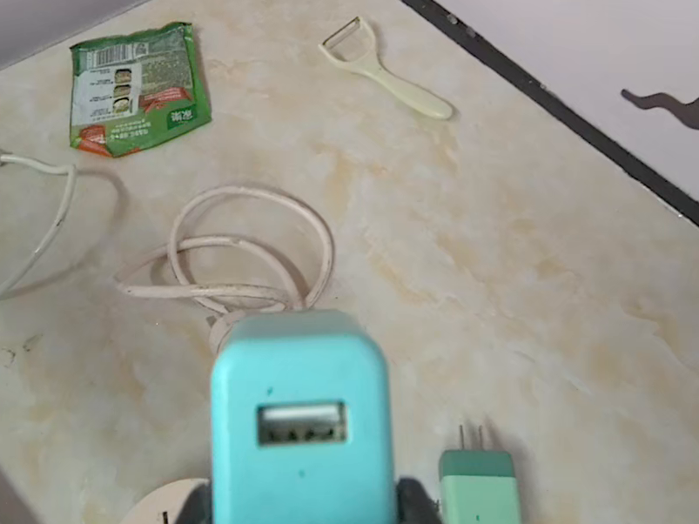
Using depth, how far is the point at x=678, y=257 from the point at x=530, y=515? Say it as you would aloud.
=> nine inches
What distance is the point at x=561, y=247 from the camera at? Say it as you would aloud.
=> eighteen inches
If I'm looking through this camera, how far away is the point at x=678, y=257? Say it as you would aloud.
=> eighteen inches
